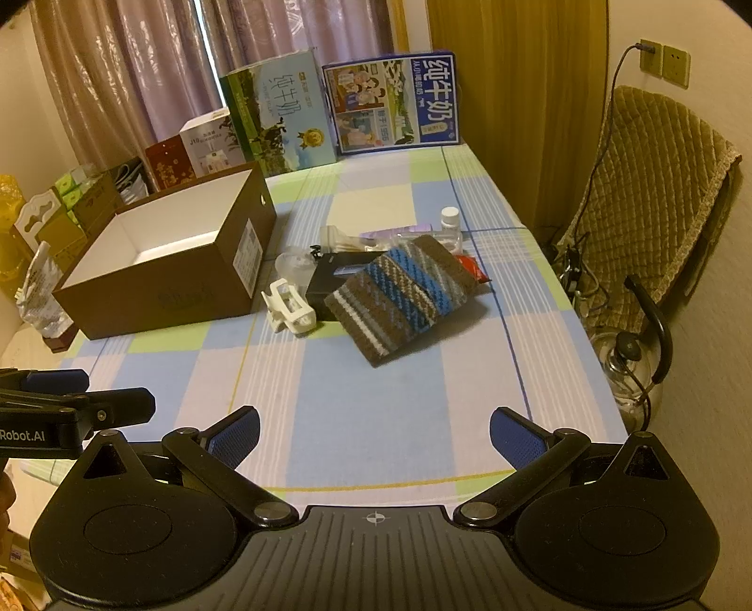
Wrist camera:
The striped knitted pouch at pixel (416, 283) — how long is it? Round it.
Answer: Around 14 cm long.
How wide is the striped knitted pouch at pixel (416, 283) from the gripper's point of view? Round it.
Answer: My estimate is 9 cm.
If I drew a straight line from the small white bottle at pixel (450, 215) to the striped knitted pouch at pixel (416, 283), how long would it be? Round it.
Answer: It comes to 16 cm.
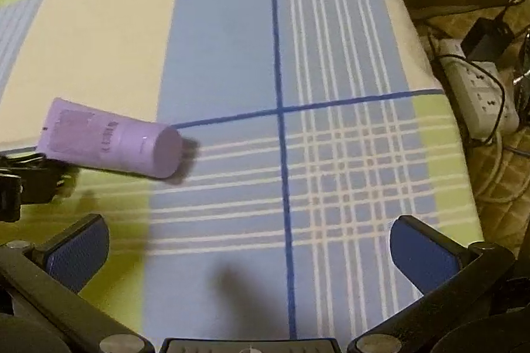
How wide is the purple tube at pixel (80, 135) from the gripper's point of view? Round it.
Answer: My estimate is 3 cm.
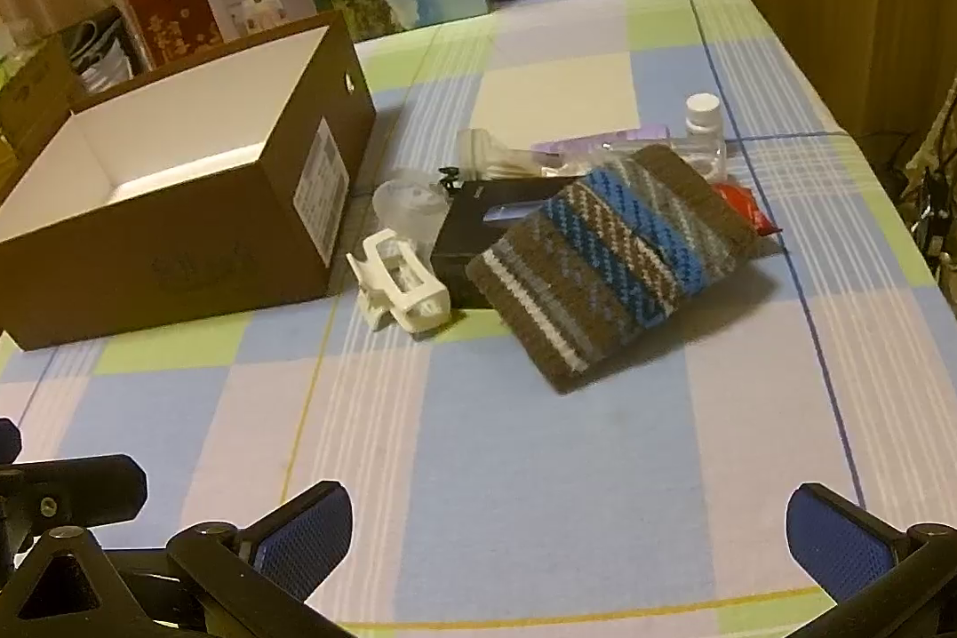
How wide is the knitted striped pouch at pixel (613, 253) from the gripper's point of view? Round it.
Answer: My estimate is 9 cm.
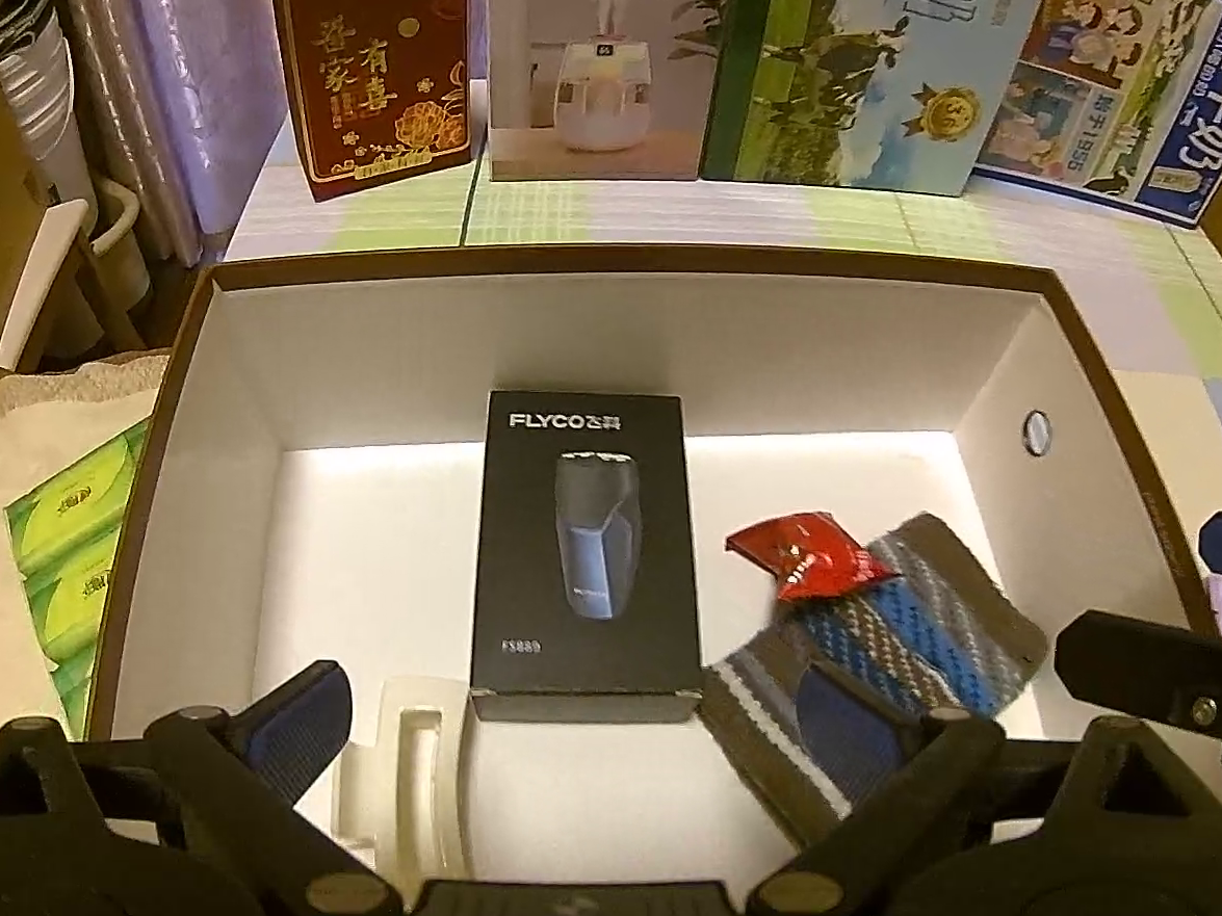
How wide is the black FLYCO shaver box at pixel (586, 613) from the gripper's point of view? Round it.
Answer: My estimate is 8 cm.
